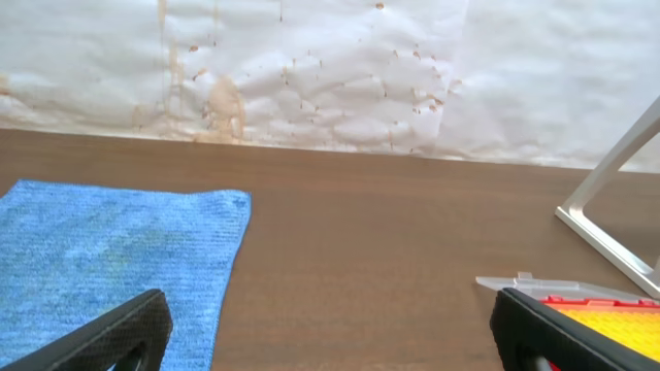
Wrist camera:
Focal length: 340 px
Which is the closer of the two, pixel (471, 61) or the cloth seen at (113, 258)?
the cloth seen at (113, 258)
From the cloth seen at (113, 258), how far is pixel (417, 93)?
~51.8 cm
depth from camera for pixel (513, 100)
~61.7 cm
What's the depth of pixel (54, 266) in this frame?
~31.7 cm
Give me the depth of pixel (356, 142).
~63.1 cm
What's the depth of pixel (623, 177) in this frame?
~66.8 cm
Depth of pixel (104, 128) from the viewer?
~59.0 cm
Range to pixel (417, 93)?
~59.5 cm
